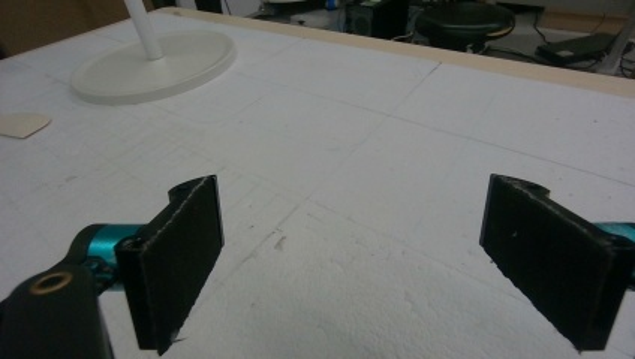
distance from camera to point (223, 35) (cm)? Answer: 47.0 centimeters
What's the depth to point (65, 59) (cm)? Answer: 49.5 centimeters
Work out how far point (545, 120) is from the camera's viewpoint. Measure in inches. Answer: 10.6 inches
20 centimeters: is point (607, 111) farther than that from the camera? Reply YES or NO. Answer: YES
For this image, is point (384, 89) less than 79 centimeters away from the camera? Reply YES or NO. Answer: YES
